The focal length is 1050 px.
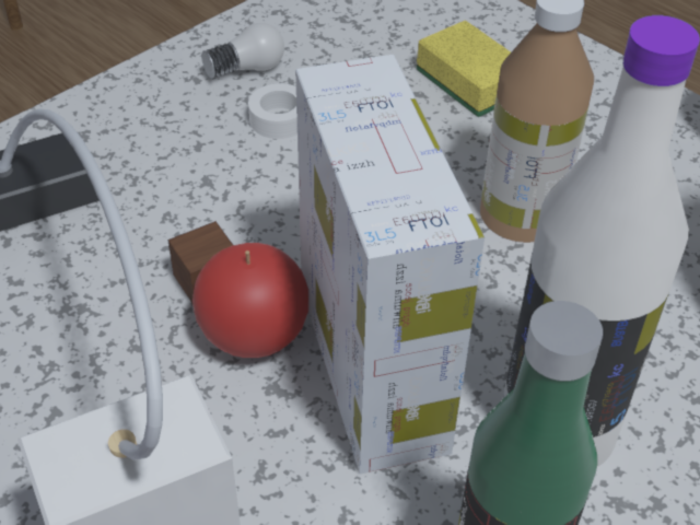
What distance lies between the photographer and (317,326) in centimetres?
72.0

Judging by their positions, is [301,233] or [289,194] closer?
[301,233]

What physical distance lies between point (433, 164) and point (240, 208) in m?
0.292

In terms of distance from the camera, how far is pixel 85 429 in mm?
554

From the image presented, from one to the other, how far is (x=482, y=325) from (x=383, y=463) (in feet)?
0.462

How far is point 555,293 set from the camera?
55.8cm

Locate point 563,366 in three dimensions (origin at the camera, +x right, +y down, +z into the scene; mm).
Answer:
(89, 43, 438)

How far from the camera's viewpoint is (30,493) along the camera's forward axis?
646 millimetres

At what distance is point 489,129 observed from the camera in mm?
895

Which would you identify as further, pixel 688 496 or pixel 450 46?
pixel 450 46

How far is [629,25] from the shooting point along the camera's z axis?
7.537ft

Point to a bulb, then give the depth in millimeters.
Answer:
[246,51], 918 millimeters

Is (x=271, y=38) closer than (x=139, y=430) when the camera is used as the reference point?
No

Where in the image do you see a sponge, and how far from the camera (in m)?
(463,65), 0.902 m

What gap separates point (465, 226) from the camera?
0.532 meters

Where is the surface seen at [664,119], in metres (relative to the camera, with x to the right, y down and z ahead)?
(0.145, -0.066, 0.486)

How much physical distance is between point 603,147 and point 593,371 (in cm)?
13.7

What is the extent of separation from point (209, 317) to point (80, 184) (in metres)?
0.196

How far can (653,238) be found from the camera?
0.521m

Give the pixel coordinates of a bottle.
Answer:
[618,225]
